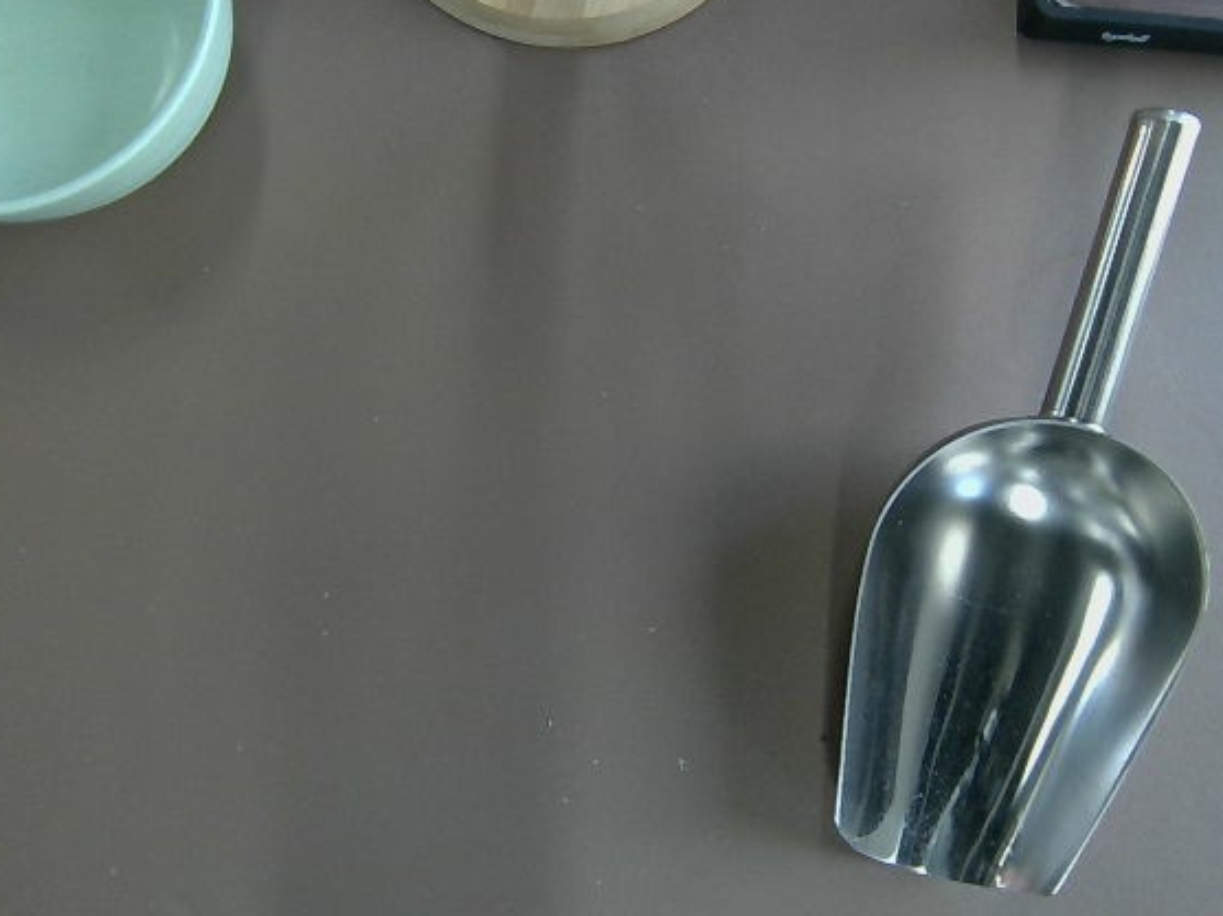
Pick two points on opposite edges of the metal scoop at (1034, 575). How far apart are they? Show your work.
Physical size ≈ 23.6 cm
Opposite edges: (928, 874), (1198, 119)
Size in pixels = sqrt((1198 - 928)^2 + (874 - 119)^2) = 802 px
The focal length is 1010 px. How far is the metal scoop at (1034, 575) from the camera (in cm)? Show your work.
Distance from the camera = focal length * physical size / size in pixels = 1010 * 23.6 / 802 = 29.7 cm
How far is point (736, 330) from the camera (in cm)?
33.9
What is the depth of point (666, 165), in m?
0.34
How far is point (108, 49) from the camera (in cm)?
33.8
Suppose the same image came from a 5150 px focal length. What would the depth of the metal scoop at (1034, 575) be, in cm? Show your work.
Distance from the camera = focal length * physical size / size in pixels = 5150 * 23.6 / 802 = 151.5 cm
